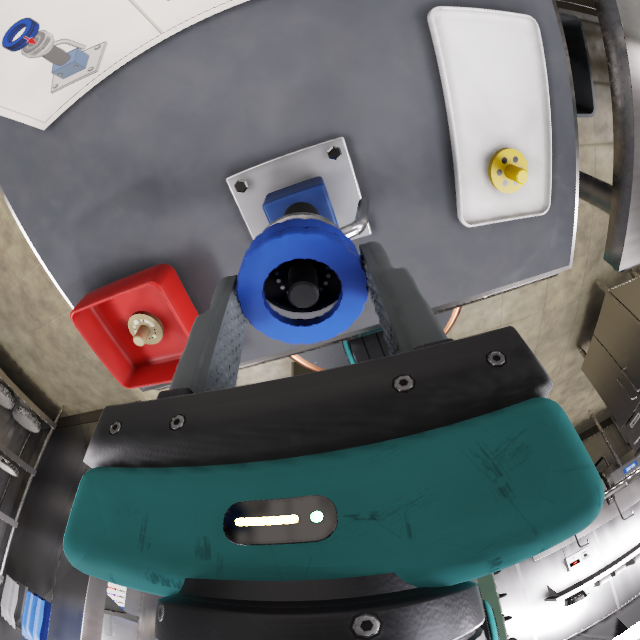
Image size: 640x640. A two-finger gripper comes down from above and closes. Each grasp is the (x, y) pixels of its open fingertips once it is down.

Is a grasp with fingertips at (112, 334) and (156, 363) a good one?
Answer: No

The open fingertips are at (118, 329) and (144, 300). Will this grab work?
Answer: No

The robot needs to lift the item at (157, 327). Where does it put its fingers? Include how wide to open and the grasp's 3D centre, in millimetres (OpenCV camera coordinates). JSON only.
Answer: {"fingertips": [[121, 313], [169, 343]], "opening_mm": 64, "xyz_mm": [-190, 10, 306]}

